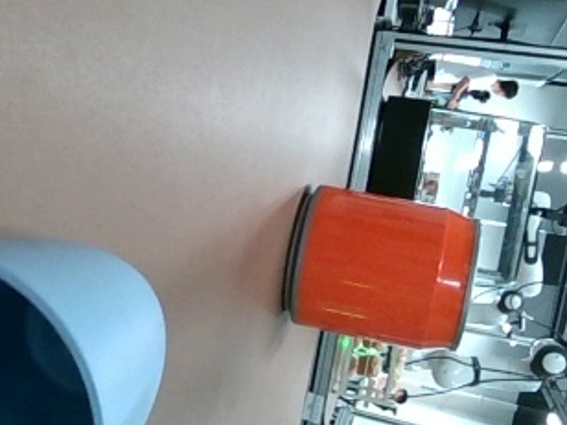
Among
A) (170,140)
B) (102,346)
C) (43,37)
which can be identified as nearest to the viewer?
(102,346)

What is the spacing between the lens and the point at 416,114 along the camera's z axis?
186.3 centimetres

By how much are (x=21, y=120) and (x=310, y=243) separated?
63.5 centimetres

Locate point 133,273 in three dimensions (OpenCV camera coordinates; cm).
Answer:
(-4.8, 2.0, 22.5)

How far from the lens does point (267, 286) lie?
2.490ft

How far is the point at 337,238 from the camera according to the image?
0.846m

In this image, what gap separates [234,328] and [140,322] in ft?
1.398

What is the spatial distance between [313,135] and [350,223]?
4.52 inches

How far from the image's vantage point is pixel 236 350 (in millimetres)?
651

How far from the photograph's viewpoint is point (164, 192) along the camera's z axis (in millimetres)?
380

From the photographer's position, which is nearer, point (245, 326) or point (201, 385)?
point (201, 385)

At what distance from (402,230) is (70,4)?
2.110 feet

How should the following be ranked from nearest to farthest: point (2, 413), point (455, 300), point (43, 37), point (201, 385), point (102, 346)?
point (102, 346) < point (2, 413) < point (43, 37) < point (201, 385) < point (455, 300)

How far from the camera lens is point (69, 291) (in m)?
0.162

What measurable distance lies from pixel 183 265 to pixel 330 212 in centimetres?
44.0

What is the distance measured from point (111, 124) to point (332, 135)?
0.767 m

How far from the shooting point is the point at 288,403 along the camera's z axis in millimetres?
1119

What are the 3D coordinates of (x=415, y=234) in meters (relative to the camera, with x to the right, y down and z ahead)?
(0.146, 0.025, 0.843)

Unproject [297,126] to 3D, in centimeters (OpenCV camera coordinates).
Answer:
(1.2, -9.0, 75.8)

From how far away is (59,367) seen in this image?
0.753ft

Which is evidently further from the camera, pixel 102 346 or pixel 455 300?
pixel 455 300

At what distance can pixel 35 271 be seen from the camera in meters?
0.157

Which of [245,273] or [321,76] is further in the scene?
[321,76]
